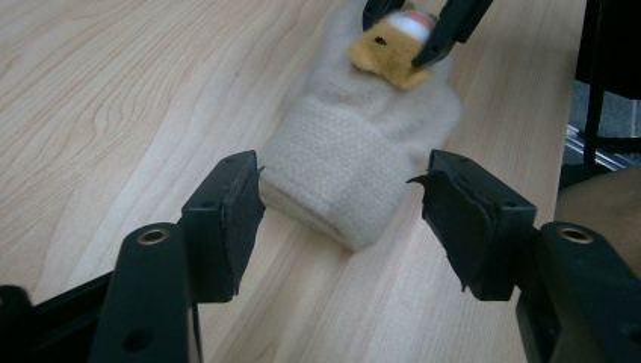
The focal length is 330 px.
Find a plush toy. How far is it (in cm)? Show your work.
Pixel: (383, 50)
Opposite edges: (356, 43), (419, 50)
Span in pixels = sqrt((419 - 356)^2 + (50 - 43)^2) = 63 px
Actual span: about 2.9 cm
Distance = focal length * actual span / span in pixels = 330 * 2.9 / 63 = 15.2 cm
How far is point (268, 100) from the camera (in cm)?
22.1
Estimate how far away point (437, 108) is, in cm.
18.5
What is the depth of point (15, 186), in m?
0.168
